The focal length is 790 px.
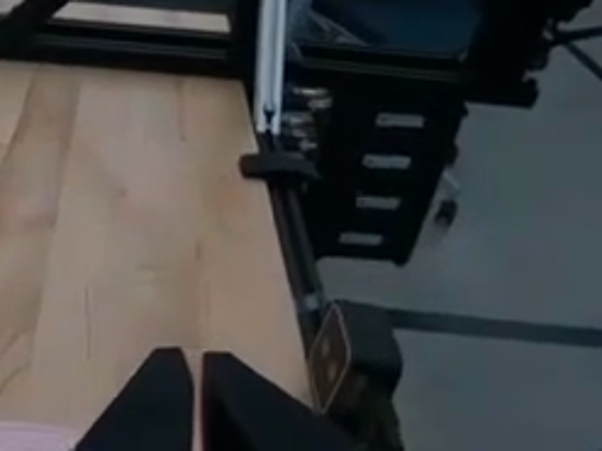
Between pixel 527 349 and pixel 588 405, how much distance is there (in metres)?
0.193

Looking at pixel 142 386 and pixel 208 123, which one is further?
pixel 208 123

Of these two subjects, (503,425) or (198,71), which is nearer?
(198,71)

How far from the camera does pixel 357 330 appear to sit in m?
0.398

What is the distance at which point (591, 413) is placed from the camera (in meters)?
1.907

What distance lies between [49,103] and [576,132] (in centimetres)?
296.2

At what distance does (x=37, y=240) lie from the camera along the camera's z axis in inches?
19.35

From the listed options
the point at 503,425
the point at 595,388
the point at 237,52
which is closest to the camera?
the point at 237,52

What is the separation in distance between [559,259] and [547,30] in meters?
1.749

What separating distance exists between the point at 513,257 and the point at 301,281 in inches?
78.60

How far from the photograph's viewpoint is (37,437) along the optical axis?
30.4 cm

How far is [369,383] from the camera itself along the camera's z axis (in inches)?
15.08

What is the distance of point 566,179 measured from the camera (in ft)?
9.695

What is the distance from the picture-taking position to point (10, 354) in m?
0.400

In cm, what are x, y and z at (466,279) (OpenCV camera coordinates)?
(42.9, 14.8, 228.5)

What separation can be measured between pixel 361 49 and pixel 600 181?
7.719 ft

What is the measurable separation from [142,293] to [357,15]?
188.7 centimetres

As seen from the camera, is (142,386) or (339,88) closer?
(142,386)

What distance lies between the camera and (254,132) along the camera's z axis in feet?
2.264

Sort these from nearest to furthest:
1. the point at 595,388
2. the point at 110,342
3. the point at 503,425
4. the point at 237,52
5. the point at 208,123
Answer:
the point at 110,342
the point at 208,123
the point at 237,52
the point at 503,425
the point at 595,388

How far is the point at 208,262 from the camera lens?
515 mm

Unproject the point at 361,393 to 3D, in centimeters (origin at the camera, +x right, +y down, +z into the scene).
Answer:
(2.7, 7.9, 38.4)

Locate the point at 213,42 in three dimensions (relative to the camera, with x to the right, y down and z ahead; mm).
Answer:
(-91, -185, 808)
